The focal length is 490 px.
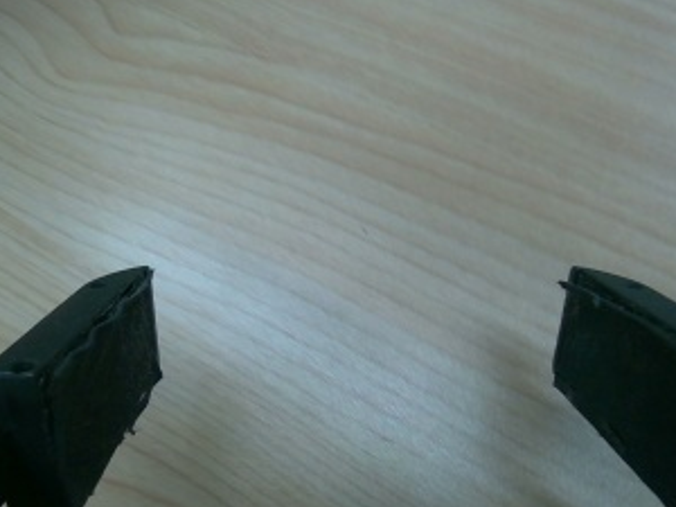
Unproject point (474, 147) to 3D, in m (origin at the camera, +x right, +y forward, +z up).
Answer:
(0.050, 0.182, 0.039)

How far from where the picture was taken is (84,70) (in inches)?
8.10

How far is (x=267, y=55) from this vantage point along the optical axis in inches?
8.03

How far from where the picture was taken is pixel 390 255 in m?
0.17

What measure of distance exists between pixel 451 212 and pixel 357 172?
0.122ft

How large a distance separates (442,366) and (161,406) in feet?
0.30

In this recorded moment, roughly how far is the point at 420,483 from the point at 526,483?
30 millimetres

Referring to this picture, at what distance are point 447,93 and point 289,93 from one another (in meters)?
0.06

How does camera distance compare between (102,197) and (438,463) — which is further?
(102,197)

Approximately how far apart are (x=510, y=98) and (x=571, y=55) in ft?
0.11

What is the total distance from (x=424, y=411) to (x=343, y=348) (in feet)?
0.10

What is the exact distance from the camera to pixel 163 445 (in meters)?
0.15

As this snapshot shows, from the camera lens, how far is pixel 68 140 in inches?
7.59

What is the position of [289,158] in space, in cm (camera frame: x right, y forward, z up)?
(-1.9, 18.5, 3.6)

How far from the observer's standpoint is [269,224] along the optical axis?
6.91 inches

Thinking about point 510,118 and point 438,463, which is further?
point 510,118

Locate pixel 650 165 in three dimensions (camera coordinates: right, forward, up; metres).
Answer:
(0.109, 0.176, 0.031)

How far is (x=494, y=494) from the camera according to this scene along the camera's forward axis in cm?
14.2

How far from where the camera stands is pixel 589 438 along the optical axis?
14.5 centimetres

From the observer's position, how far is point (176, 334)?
6.45 inches

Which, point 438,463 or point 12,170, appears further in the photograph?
point 12,170
